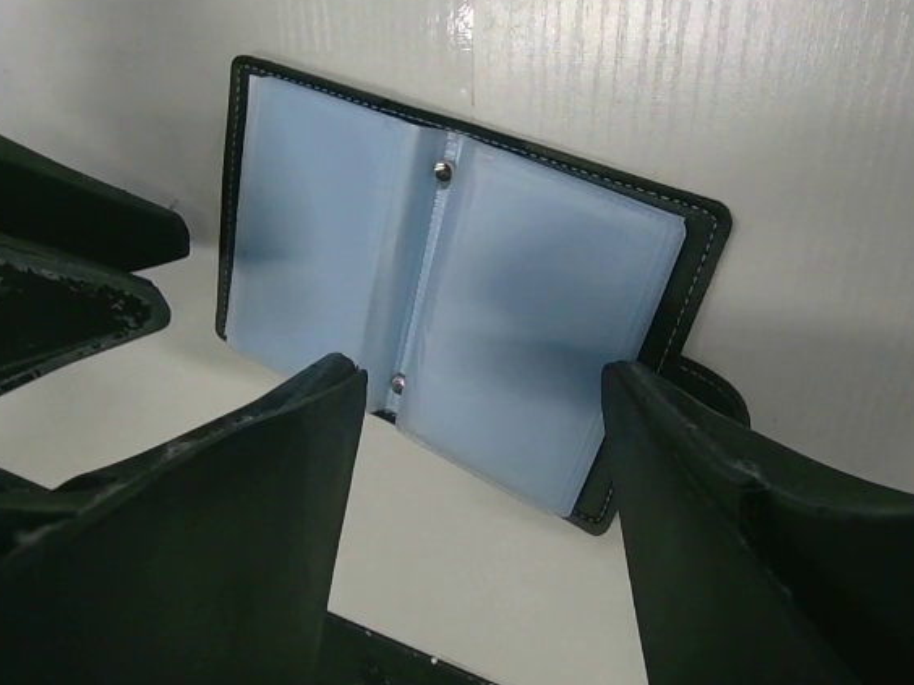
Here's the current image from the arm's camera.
Distance from the fingertips to the card holder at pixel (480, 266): 0.04 m.
